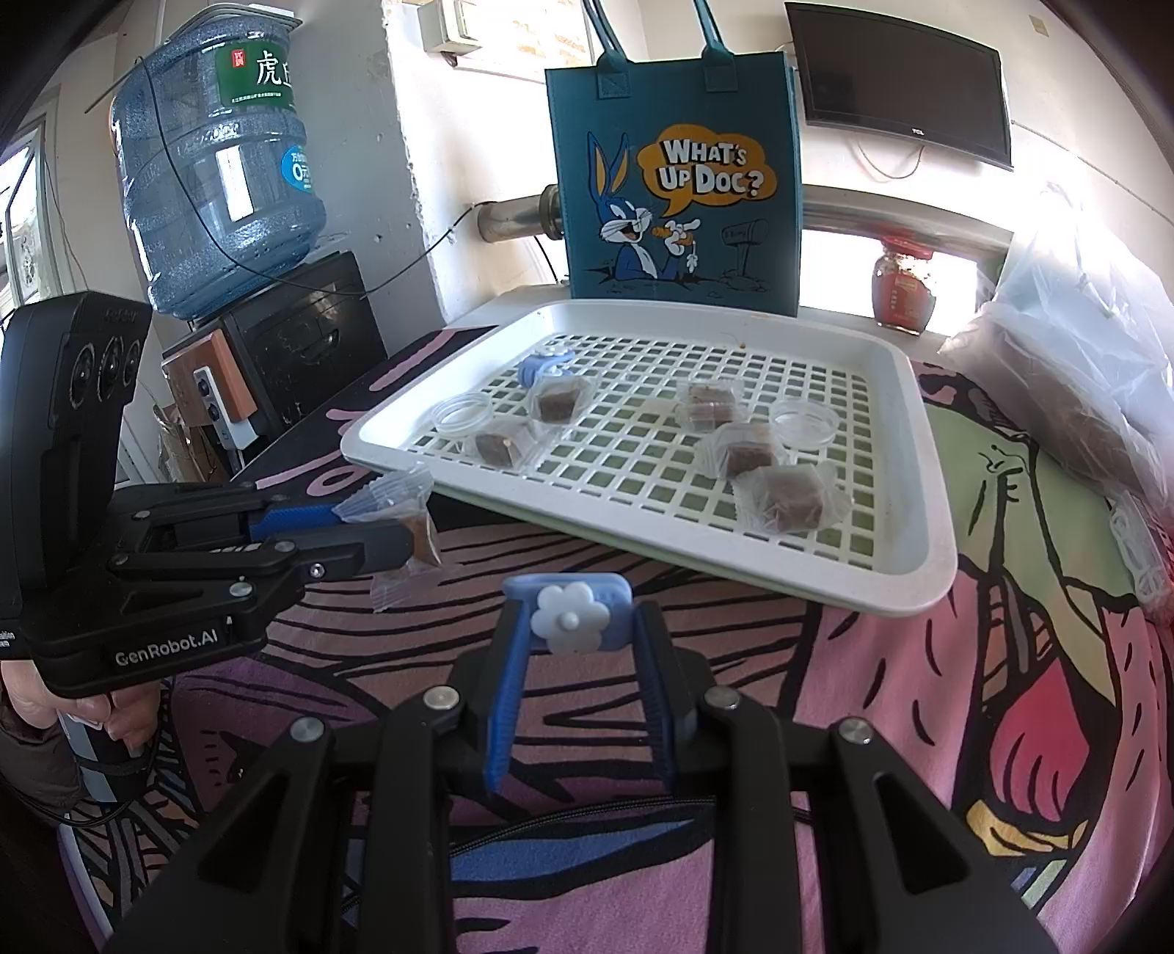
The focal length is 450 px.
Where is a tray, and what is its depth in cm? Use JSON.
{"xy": [621, 481], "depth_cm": 21.6}
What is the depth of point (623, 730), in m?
0.135
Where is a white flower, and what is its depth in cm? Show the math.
Pixel: (569, 617)
Edge pixels: (567, 585), (573, 653)
Apparent size = √((573 - 567)² + (653 - 585)²) = 68 px
Real size ≈ 1.9 cm
Depth = focal length · real size / apparent size = 450 · 1.9 / 68 = 12.6 cm
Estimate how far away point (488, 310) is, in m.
0.528
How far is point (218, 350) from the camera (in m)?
0.331
